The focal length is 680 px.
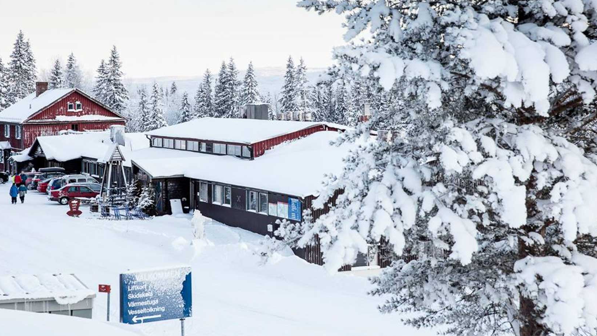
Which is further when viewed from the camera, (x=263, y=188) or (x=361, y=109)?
(x=361, y=109)

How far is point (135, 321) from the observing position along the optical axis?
14782 mm

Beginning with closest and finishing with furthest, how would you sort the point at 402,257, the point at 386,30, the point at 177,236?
the point at 386,30 → the point at 402,257 → the point at 177,236

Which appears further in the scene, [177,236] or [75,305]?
[177,236]

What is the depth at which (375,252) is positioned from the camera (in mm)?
11494

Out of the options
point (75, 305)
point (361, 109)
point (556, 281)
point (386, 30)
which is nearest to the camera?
point (556, 281)

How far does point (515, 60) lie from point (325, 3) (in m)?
2.96

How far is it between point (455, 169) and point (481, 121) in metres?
1.49

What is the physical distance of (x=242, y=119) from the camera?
4808cm

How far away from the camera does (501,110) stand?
371 inches

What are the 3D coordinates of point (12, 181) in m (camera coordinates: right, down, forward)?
(-23.42, 1.08, 55.41)

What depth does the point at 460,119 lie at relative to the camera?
9167 millimetres

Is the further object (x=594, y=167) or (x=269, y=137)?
(x=269, y=137)

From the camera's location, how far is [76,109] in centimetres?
6557

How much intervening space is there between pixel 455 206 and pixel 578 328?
2.28 meters

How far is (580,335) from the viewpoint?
9.15 meters

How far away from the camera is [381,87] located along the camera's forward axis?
28.7ft

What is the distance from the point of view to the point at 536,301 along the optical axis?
848 cm

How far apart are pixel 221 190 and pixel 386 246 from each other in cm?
2712

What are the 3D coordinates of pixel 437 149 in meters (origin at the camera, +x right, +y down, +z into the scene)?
(1.61, -0.22, 7.94)

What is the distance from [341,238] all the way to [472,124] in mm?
2388

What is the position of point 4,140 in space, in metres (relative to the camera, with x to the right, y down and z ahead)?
(-29.22, -2.76, 67.27)

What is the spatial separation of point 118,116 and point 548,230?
6333cm
